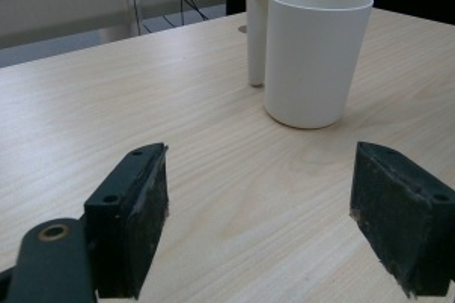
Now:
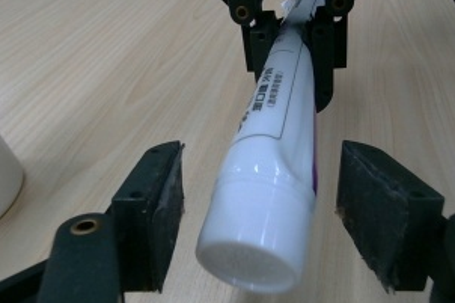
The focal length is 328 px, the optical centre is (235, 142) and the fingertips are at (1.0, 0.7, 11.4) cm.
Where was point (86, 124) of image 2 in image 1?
[382, 99]
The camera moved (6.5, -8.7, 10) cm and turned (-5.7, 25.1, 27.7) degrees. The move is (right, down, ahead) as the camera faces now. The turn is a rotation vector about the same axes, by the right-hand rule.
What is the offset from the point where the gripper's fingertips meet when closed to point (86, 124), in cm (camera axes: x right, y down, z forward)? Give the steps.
Same point in image 1: (382, 99)
Lens distortion: small
With the camera's turn undone = (382, 99) rotated by (5.7, -25.1, -27.7) degrees = (194, 43)
Disparity in x = 194 - 86 = 108 px
Pixels from centre = 194 - 235 = -41 px
Depth = (focal length * move right - pixels from centre * move ahead) / disparity = (328 * 6.5 - (-41) * 10) / 108 = (2132 - (-410)) / 108 = 2542 / 108 = 23.5 cm
Right of the camera = (x - centre x) * depth / focal length = (86 - 235) * 23.5 / 328 = -10.7 cm
Down from the camera = (y - centre y) * depth / focal length = (124 - 142) * 23.5 / 328 = -1.3 cm
Offset = (right, down, depth) - fingertips = (-10.7, -1.3, 23.5) - (1.0, 0.7, 11.4) = (-11.7, -2.0, 12.1) cm
Would closing now pinch that exact spot? no
